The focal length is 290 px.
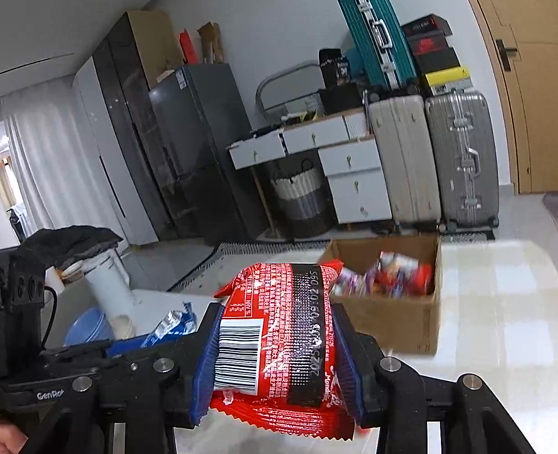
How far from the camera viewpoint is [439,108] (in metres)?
1.168

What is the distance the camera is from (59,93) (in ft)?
8.142

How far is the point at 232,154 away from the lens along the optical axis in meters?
1.880

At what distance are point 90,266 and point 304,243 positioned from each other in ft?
4.340

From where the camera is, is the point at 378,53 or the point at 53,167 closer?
the point at 378,53

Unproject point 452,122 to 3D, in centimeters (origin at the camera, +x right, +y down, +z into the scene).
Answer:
(85.7, -53.1, 115.7)

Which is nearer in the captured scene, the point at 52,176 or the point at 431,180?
the point at 431,180

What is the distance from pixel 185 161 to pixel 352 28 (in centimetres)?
158.2

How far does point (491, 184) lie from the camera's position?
45.92 inches

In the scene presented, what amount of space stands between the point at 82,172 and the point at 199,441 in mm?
3590

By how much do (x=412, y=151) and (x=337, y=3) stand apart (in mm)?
1227

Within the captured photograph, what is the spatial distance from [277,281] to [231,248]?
85.29 inches

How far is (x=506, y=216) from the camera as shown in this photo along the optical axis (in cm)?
129.1

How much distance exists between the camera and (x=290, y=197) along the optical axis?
6.092ft

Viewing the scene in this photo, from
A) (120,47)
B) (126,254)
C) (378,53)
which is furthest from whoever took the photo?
(126,254)

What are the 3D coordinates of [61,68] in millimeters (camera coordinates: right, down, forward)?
(-2561, -1935, 2250)

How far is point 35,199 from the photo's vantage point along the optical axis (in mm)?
2354

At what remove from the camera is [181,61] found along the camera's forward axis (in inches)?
83.39

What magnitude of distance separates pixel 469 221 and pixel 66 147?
3986 millimetres

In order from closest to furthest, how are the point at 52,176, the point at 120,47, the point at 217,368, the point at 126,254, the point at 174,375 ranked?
the point at 174,375 < the point at 217,368 < the point at 120,47 < the point at 52,176 < the point at 126,254

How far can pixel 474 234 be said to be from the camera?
1267mm

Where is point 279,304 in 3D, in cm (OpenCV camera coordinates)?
(0.0, 3.0, 10.7)

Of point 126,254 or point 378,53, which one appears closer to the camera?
point 378,53
